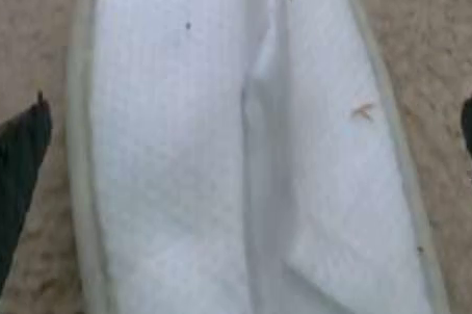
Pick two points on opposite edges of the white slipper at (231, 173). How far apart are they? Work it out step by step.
Actual span ~ 10.2 cm
Opposite edges: (73, 195), (408, 149)
Span in pixels = sqrt((408 - 73)**2 + (195 - 149)**2) = 338 px
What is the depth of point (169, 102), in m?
0.156
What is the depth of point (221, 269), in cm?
13.2
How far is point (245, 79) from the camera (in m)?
0.154
